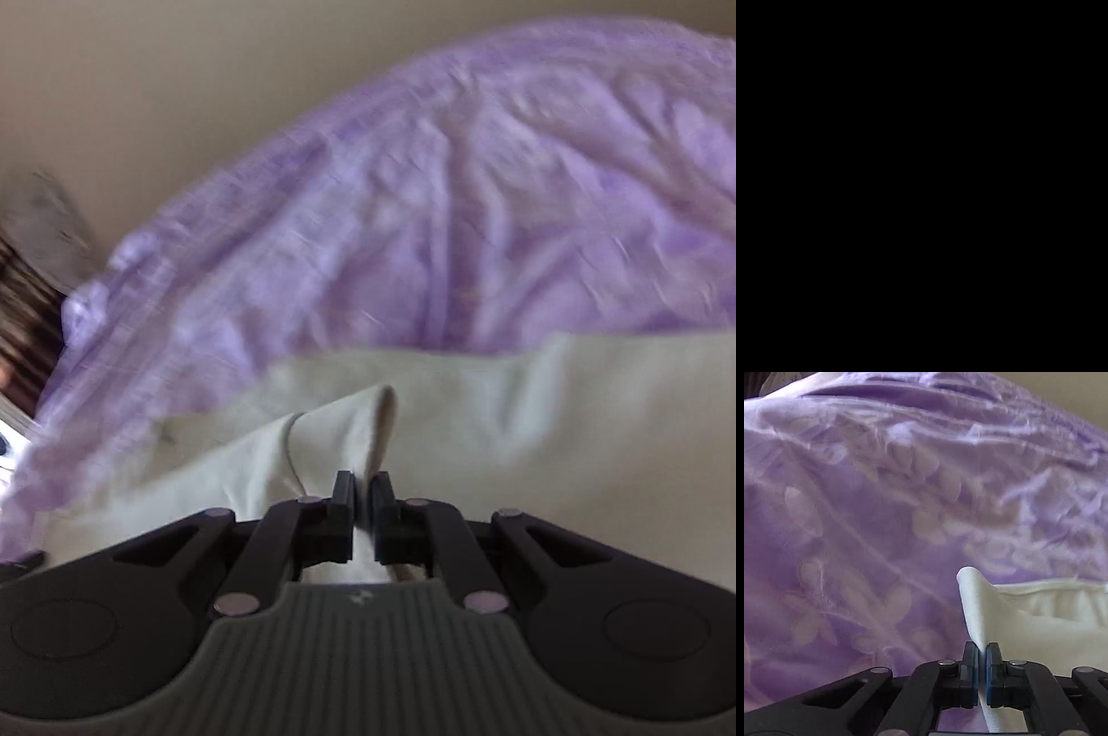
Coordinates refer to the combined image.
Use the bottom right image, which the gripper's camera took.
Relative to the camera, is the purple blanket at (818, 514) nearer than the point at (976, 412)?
yes
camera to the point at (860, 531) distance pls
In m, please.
0.220 m
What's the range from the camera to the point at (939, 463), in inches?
11.8 in
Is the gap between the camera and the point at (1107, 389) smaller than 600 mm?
no
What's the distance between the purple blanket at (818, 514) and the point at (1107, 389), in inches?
69.6 in
